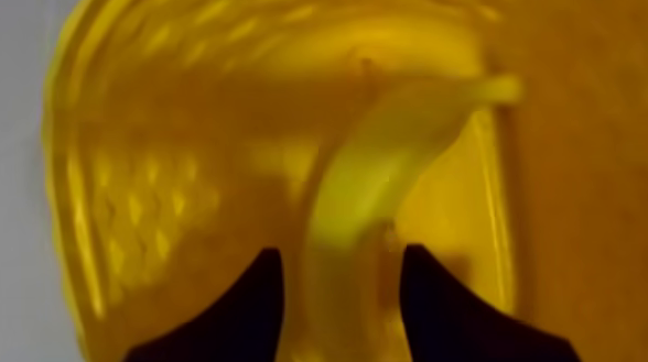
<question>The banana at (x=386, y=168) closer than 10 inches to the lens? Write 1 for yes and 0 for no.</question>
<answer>1</answer>
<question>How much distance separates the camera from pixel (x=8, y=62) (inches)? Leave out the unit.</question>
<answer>9.9</answer>
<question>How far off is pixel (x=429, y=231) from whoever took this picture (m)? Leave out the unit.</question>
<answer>0.190</answer>
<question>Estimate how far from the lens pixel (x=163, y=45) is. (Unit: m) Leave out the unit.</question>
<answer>0.147</answer>
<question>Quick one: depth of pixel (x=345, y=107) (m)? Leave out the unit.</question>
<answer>0.187</answer>
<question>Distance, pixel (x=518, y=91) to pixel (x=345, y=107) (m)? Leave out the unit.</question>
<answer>0.077</answer>
